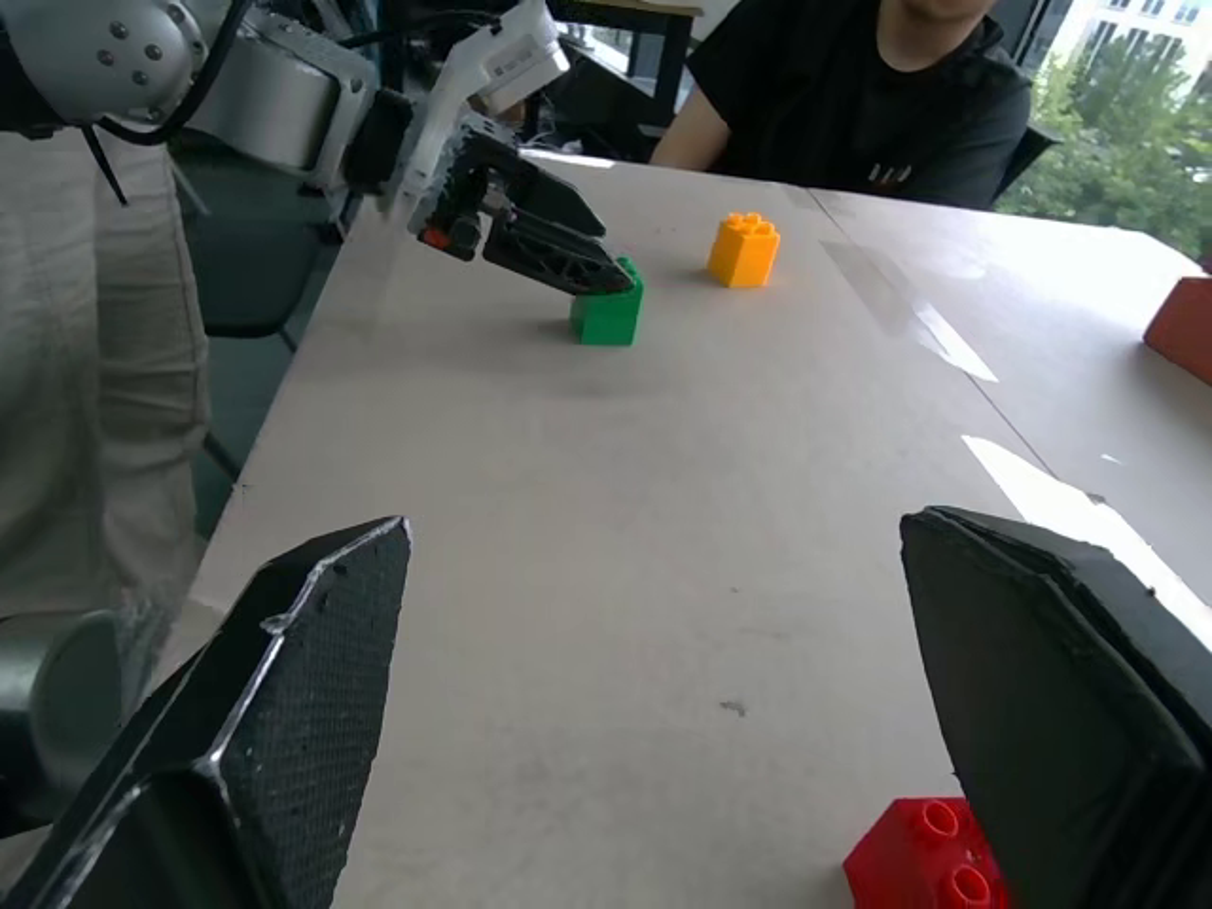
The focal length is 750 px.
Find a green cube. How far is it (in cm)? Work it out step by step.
Pixel: (603, 320)
Opposite edges: (572, 302), (641, 302)
Size in the image = 641 − 572 = 69 px
Actual size ≈ 3.7 cm
Depth = focal length × actual size ÷ size in the image = 750 × 3.7 ÷ 69 = 40.2 cm
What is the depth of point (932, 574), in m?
0.091
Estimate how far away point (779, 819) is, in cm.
21.3
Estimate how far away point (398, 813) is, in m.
0.198
